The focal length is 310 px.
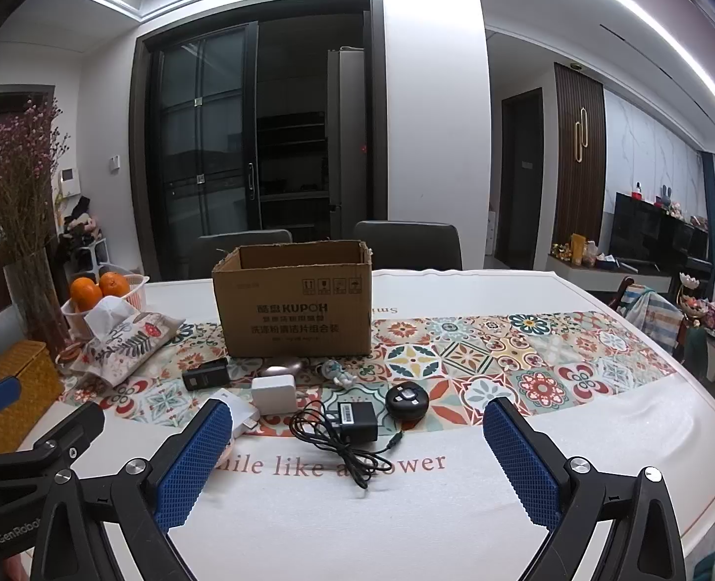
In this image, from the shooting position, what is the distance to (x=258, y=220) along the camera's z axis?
5.520ft

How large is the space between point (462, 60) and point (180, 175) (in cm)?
178.1

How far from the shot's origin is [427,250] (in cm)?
100.8

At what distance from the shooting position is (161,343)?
0.48m

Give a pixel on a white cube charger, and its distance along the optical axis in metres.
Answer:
[274,394], 0.337 metres

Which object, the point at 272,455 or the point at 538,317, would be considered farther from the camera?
the point at 538,317

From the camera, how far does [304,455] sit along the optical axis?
0.953 feet

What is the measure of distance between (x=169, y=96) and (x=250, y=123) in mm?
641

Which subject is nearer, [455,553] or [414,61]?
[455,553]

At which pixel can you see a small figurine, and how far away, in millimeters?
(339, 373), 398 millimeters

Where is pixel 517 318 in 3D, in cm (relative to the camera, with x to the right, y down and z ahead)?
(33.5, 5.5, 57.7)

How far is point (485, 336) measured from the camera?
0.52 m

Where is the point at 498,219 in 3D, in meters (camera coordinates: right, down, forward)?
(1.824, -0.942, 3.610)

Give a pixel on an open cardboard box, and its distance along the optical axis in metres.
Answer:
[297, 309], 0.427 metres

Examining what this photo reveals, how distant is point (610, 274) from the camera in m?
2.12

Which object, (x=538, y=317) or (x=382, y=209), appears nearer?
(x=538, y=317)

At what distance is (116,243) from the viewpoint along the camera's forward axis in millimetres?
1559

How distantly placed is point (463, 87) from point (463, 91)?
22 mm

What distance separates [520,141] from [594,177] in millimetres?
1037

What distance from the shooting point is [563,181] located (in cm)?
220.9
